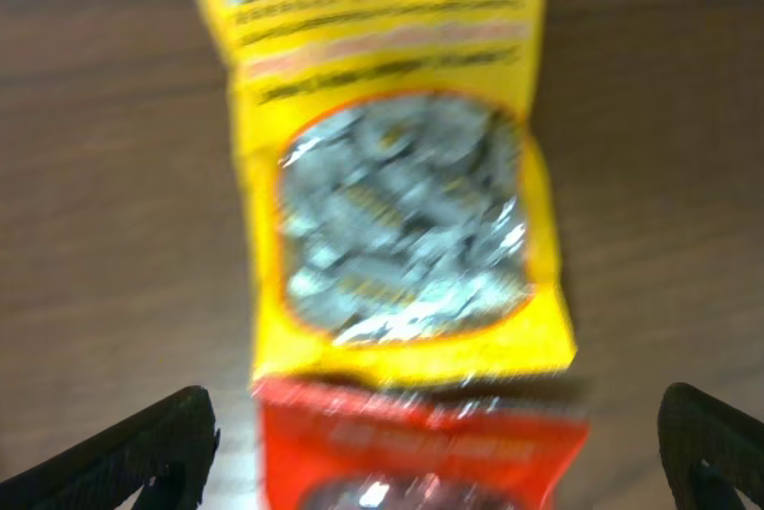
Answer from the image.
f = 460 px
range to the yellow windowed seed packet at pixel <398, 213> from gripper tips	66 millimeters
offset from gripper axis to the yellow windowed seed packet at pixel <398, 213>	10 millimeters left, 24 millimeters up
